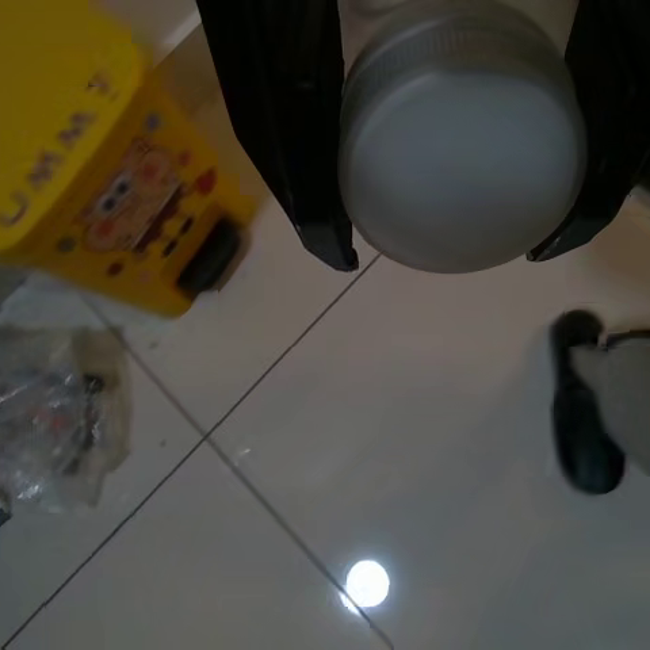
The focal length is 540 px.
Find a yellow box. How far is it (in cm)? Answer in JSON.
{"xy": [67, 149], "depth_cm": 44.6}
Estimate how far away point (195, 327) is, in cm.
66.7
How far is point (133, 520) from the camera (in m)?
0.617
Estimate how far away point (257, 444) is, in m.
0.618
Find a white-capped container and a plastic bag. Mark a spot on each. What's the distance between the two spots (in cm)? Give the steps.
White-capped container: pixel (461, 136), depth ~ 7.2 cm
Plastic bag: pixel (38, 420), depth ~ 63.4 cm
Gap across the image ~ 44.6 cm
Depth gap = 63.4 - 7.2 = 56.2 cm
Total distance = sqrt(gap across the image**2 + depth gap**2) = sqrt(44.6**2 + 56.2**2) = 71.7 cm
